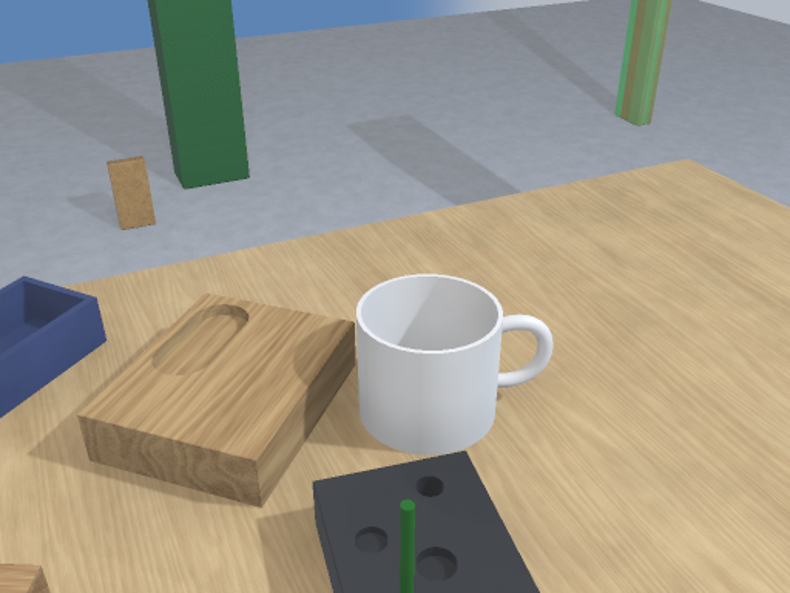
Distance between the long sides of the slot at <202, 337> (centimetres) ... 4.1
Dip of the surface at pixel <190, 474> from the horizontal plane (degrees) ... 90
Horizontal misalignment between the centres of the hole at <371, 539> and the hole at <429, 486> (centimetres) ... 4.8
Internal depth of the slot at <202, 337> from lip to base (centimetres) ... 0.9
